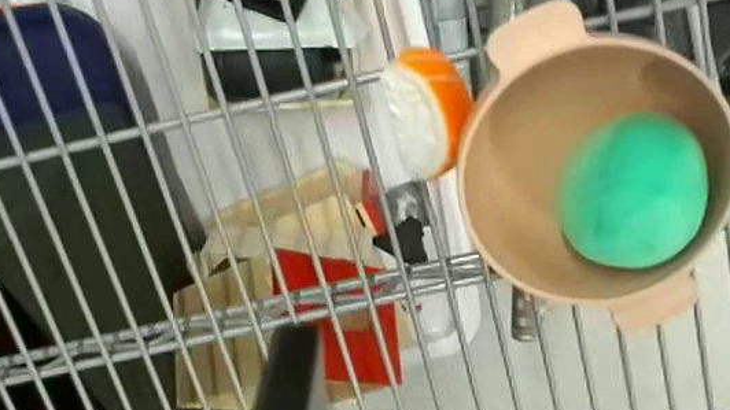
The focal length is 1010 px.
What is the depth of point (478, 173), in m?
0.444
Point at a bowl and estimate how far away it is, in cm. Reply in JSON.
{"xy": [516, 172], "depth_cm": 45.0}
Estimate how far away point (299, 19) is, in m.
0.807
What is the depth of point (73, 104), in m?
0.842
